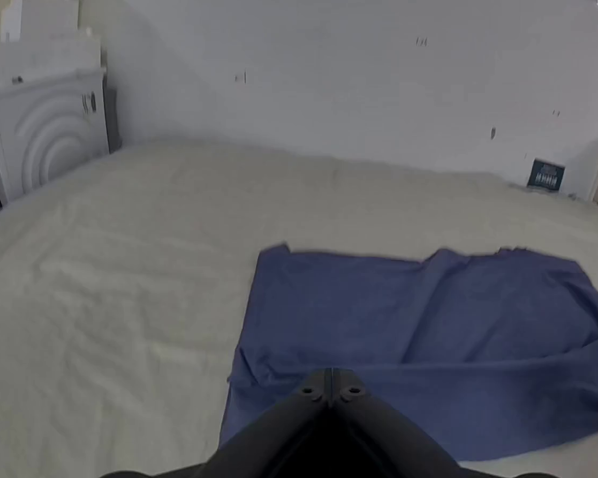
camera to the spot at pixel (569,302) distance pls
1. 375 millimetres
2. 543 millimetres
1
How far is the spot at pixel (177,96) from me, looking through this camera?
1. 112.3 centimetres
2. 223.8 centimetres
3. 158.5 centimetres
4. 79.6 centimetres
1
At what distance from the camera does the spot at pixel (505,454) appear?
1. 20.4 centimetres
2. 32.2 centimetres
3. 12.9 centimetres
1
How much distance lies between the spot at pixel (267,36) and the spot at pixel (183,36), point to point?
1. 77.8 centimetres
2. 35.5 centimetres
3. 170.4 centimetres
2
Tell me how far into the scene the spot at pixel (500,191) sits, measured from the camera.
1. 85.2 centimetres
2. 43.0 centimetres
1
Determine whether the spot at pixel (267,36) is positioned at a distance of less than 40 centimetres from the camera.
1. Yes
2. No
2
